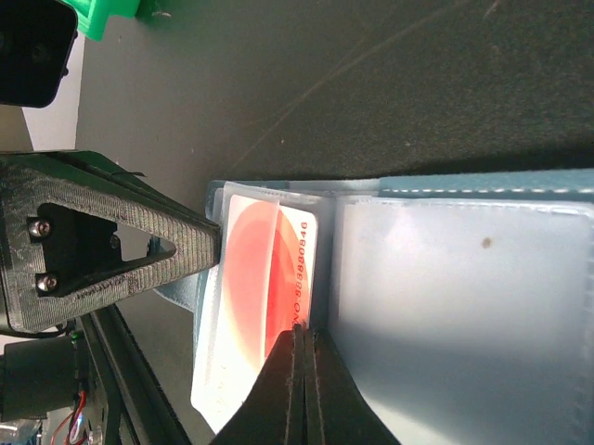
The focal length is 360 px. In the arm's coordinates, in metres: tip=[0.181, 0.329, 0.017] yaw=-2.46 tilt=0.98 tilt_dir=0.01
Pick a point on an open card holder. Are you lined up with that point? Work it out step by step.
Open card holder: pixel (465, 278)
Spot straight below the gripper: (337, 342)
Gap right in the image ≈ 0.038 m
Gap up in the image ≈ 0.020 m
Image right, in the arm's axes = (cos(yaw), sin(yaw)) = (cos(-2.46), sin(-2.46)) = (-0.777, -0.630)
Image up, in the arm's axes = (-sin(yaw), cos(yaw)) = (0.630, -0.777)
Move = gap right × image right + gap up × image up = 0.038 × (-0.777, -0.630) + 0.020 × (0.630, -0.777) = (-0.017, -0.039) m
Goal = tip + move = (0.181, 0.329) + (-0.017, -0.039) = (0.164, 0.290) m
Distance to move = √((-0.017)² + (-0.039)²) = 0.043 m
Lined up (within 0.02 m)? 0.043 ≥ 0.02, so no
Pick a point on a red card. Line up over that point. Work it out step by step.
Red card: pixel (255, 278)
Spot straight below the gripper: (337, 342)
Gap right in the image ≈ -0.022 m
Gap up in the image ≈ 0.018 m
Image right, in the arm's axes = (cos(yaw), sin(yaw)) = (cos(-2.46), sin(-2.46)) = (-0.777, -0.630)
Image up, in the arm's axes = (-sin(yaw), cos(yaw)) = (0.630, -0.777)
Move = gap right × image right + gap up × image up = -0.022 × (-0.777, -0.630) + 0.018 × (0.630, -0.777) = (0.028, 0.000) m
Goal = tip + move = (0.181, 0.329) + (0.028, 0.000) = (0.209, 0.329) m
Distance to move = √(0.028² + 0.000²) = 0.028 m
Lined up already (within 0.02 m)? 0.028 ≥ 0.02, so no
